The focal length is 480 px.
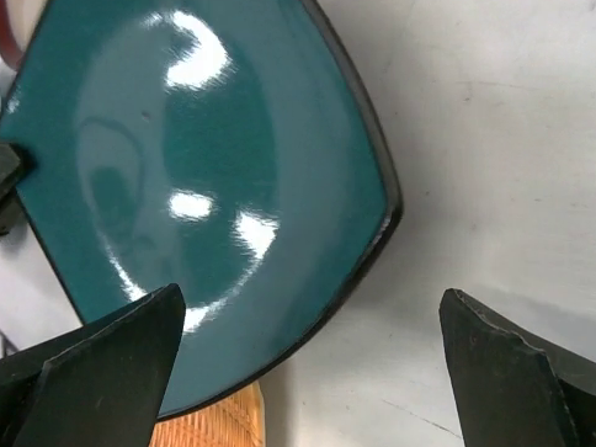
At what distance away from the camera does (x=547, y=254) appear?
155 mm

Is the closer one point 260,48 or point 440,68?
point 260,48

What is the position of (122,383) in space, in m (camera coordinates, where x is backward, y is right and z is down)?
(-0.109, -0.039, 0.036)

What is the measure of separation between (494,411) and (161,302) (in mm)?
88

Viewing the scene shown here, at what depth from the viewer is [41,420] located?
0.259 ft

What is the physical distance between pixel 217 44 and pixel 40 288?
1.436 feet

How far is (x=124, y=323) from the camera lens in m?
0.11

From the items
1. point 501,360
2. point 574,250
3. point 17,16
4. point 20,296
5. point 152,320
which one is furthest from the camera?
point 20,296

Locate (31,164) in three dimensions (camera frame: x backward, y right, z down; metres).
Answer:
(-0.247, -0.131, -0.029)

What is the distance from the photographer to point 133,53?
0.20 meters

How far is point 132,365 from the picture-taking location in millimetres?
114

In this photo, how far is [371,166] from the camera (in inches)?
5.45

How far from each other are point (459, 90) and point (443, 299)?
0.08 meters

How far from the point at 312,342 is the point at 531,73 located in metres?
0.15

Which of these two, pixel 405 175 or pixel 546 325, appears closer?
pixel 546 325

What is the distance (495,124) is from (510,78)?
0.02 m

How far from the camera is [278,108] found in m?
0.16

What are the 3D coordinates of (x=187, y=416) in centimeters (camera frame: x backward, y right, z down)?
(-29.9, -6.8, 12.0)

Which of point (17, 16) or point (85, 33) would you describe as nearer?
point (85, 33)

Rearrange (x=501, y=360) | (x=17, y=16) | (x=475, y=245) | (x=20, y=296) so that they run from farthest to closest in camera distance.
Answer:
(x=20, y=296) > (x=17, y=16) > (x=475, y=245) > (x=501, y=360)

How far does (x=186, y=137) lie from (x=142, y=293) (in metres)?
0.07

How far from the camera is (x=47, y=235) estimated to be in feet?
0.82

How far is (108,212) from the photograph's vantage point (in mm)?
226
